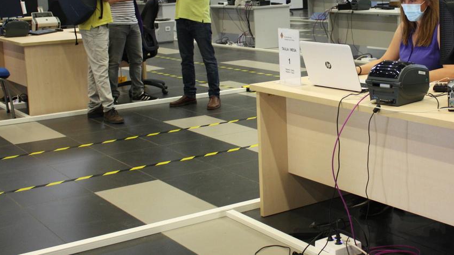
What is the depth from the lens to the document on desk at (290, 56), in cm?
345.9
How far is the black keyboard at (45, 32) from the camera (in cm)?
673.0
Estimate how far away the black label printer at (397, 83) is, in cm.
282.2
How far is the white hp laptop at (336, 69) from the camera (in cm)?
320.5
